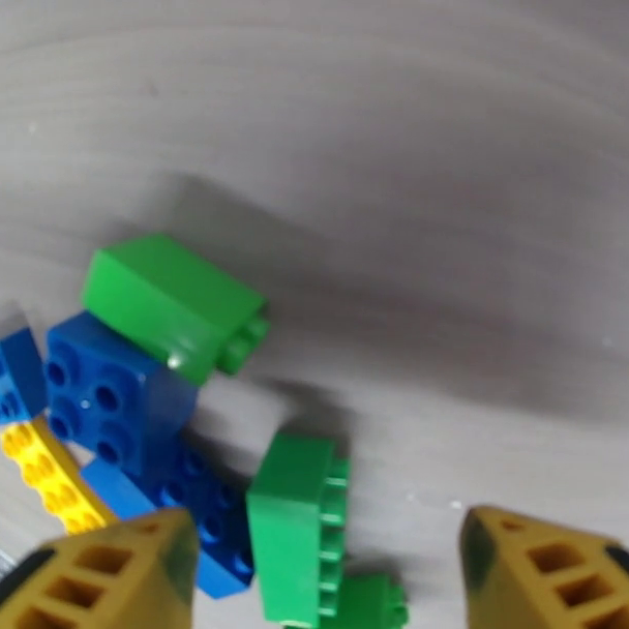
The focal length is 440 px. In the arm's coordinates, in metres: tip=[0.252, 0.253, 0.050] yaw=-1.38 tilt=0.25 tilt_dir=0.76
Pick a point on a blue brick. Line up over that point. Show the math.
Blue brick: at (115, 398)
Going straight down, the gripper lands at: (358, 443)
Gap right in the image ~ -0.055 m
Gap up in the image ~ 0.029 m
Image right, in the arm's axes = (cos(yaw), sin(yaw)) = (cos(-1.38), sin(-1.38)) = (0.190, -0.982)
Image up, in the arm's axes = (-sin(yaw), cos(yaw)) = (0.982, 0.190)
Move = gap right * image right + gap up * image up = -0.055 * (0.190, -0.982) + 0.029 * (0.982, 0.190) = (0.018, 0.060) m
Goal = tip + move = (0.252, 0.253) + (0.018, 0.060) = (0.270, 0.313) m
Distance to move = sqrt(0.018**2 + 0.060**2) = 0.063 m
Already lined up (within 0.02 m)? 0.063 >= 0.02, so no
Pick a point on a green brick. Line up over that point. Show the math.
Green brick: at (298, 522)
Going straight down, the gripper lands at: (358, 443)
Gap right in the image ~ -0.013 m
Gap up in the image ~ -0.007 m
Image right, in the arm's axes = (cos(yaw), sin(yaw)) = (cos(-1.38), sin(-1.38)) = (0.190, -0.982)
Image up, in the arm's axes = (-sin(yaw), cos(yaw)) = (0.982, 0.190)
Move = gap right * image right + gap up * image up = -0.013 * (0.190, -0.982) + (-0.007) * (0.982, 0.190) = (-0.009, 0.011) m
Goal = tip + move = (0.252, 0.253) + (-0.009, 0.011) = (0.243, 0.264) m
Distance to move = sqrt((-0.009)**2 + 0.011**2) = 0.014 m
Already lined up (within 0.02 m)? 0.014 < 0.02, so yes
